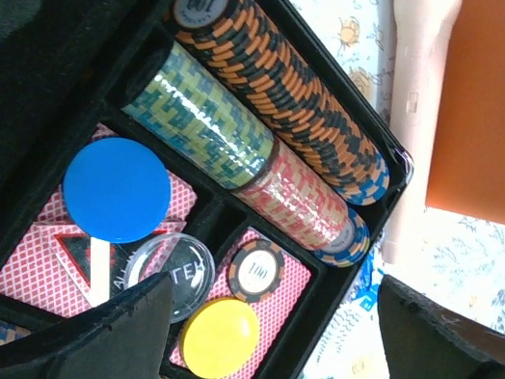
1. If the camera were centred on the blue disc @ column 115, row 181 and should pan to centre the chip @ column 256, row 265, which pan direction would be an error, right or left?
Left
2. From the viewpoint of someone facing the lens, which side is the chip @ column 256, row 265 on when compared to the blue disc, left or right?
Left
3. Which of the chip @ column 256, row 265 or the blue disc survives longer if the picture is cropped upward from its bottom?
The blue disc
